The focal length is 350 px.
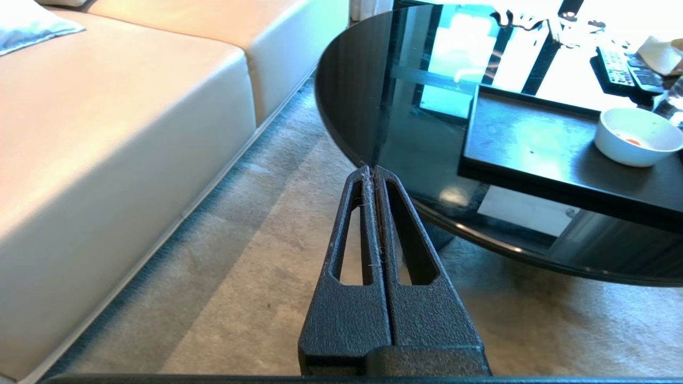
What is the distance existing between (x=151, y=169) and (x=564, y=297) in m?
1.016

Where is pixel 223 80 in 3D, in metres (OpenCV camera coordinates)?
(-0.284, -0.293, 0.849)

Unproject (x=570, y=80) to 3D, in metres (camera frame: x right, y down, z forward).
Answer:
(0.517, -0.272, 0.778)

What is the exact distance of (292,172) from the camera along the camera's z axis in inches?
46.31

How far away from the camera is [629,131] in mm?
621

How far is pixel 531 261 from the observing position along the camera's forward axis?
1.503ft

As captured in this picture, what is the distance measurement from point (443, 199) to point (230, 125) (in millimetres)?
650

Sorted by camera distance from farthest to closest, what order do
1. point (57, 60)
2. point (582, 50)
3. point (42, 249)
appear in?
point (582, 50) > point (57, 60) > point (42, 249)

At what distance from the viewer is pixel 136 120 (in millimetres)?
652

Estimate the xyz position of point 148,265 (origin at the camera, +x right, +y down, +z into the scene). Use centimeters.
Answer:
(-50.2, 16.7, 91.9)

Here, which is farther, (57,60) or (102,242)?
(57,60)

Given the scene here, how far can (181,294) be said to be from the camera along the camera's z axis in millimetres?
869

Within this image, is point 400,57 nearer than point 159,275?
Yes

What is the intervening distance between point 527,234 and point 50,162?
0.737 m

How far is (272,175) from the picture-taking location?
116.3 cm

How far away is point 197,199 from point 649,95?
1060mm

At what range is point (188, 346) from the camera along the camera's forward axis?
0.787 metres

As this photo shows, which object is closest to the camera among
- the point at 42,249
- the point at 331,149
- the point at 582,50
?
the point at 42,249

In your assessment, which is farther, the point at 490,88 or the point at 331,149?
the point at 331,149

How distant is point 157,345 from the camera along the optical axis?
0.786 metres

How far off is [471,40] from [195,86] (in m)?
0.692

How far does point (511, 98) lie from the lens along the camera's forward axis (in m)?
0.697

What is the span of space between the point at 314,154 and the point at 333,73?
0.497 meters
